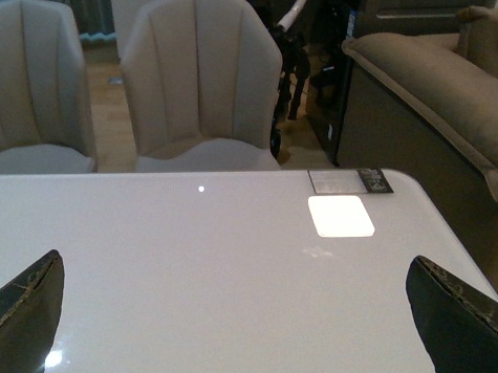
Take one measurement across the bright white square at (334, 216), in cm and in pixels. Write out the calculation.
Actual span ≈ 9.2 cm
Edge pixels: (313, 217), (368, 215)
Span in the image = sqrt((368 - 313)^2 + (217 - 215)^2) = 55 px
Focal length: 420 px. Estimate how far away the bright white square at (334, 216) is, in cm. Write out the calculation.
Depth = focal length * actual span / span in the image = 420 * 9.2 / 55 = 70.3 cm
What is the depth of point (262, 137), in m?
1.205
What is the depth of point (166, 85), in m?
1.144
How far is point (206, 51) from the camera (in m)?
1.123
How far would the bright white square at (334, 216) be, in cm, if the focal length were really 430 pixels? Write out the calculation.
Depth = focal length * actual span / span in the image = 430 * 9.2 / 55 = 71.9 cm
